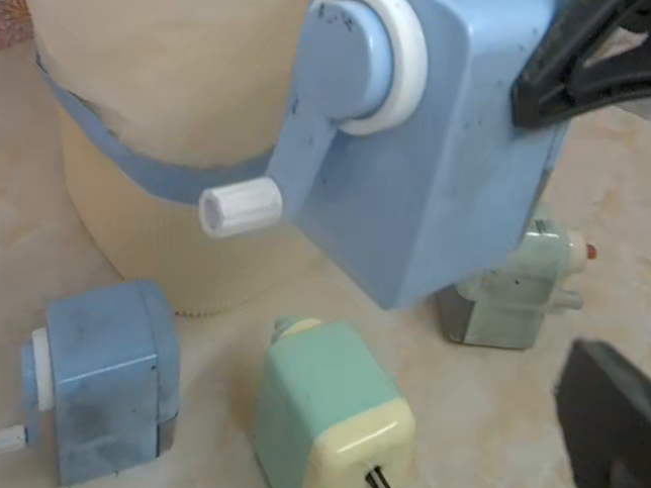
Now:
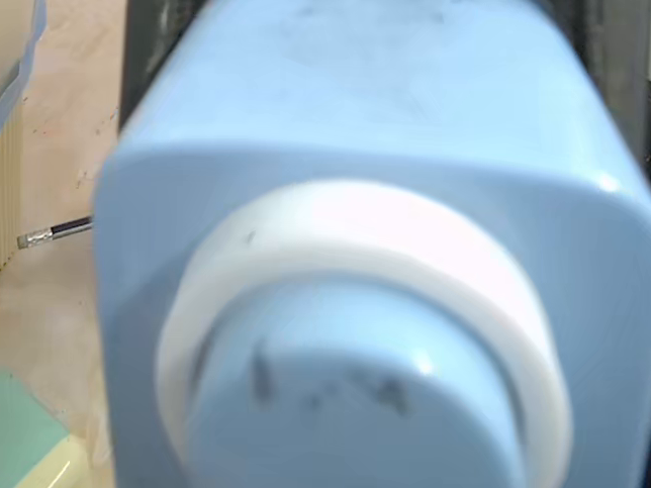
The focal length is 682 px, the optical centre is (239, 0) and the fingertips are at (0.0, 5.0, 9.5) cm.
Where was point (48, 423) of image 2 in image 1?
[384, 380]
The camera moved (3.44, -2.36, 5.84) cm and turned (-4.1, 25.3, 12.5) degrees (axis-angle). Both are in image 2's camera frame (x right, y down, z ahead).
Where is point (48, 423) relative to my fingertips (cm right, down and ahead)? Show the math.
Match in image 1: (384, 380)
Lens distortion: small
With the camera's turn undone = (384, 380) rotated by (4.1, -25.3, -12.5) degrees = (151, 306)
Parallax in y = 306 - 423 = -117 px
Pixels from centre = 306 - 0 = 306 px
Depth = (focal length * move down - pixels from centre * move ahead) / parallax = (682 * (-2.36) - 306 * 5.84) / (-117) = (-1609.52 - 1787.04) / (-117) = -3396.56 / (-117) = 29.0 cm
Right of the camera ≈ -8.2 cm
Down from the camera ≈ 16.9 cm
From the fingertips = (right, down, depth) - fingertips = (-8.2, 16.9, 29.0) - (0.0, 5.0, 9.5) = (-8.2, 11.9, 19.5) cm
If I closed now, would that point be between the fingertips? no
